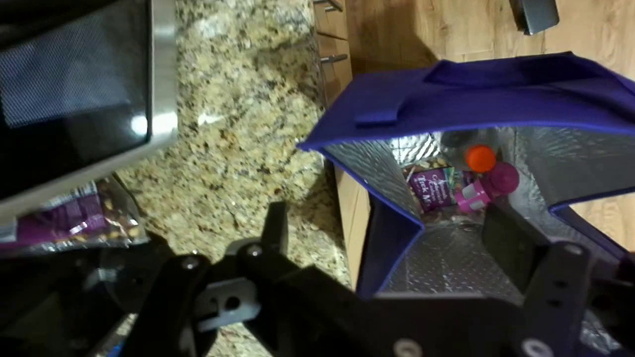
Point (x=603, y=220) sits 130 cm from the camera.
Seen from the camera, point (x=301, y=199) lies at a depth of 48 cm.
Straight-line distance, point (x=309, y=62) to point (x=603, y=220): 137 cm.
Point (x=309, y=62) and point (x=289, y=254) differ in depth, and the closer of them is point (x=309, y=62).
